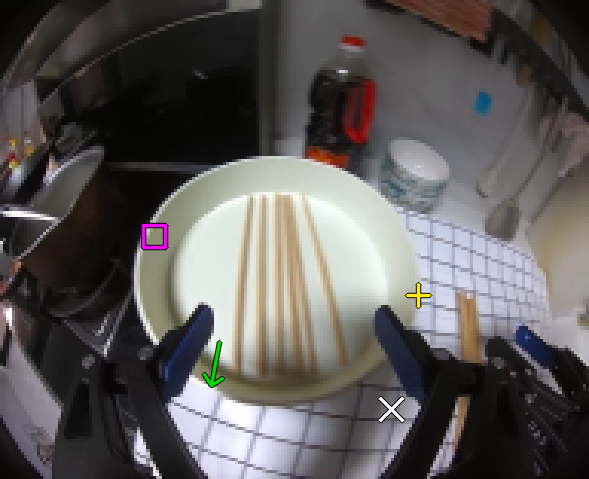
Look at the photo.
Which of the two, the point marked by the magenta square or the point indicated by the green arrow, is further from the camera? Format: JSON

{"value": "point marked by the magenta square"}

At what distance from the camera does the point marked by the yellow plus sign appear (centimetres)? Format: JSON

{"value_cm": 18}

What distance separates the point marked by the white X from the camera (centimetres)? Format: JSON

{"value_cm": 19}

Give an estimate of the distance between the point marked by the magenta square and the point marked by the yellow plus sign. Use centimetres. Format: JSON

{"value_cm": 28}

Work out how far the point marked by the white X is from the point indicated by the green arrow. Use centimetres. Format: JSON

{"value_cm": 19}

